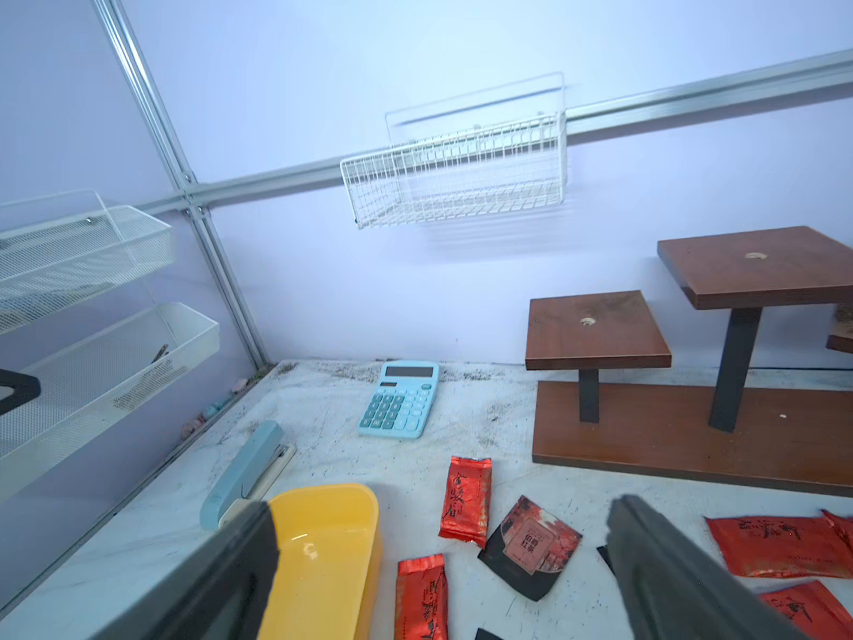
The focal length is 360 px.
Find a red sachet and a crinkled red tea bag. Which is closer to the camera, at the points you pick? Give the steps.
Red sachet: at (468, 483), depth: about 45.0 cm
Crinkled red tea bag: at (771, 548), depth: about 34.4 cm
Comparison: 34.4 < 45.0
Closer to the camera: crinkled red tea bag
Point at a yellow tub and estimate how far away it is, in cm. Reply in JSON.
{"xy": [326, 518], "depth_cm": 46.4}
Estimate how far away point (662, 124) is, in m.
0.46
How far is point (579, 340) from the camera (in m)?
0.43
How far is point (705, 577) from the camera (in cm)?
6.9
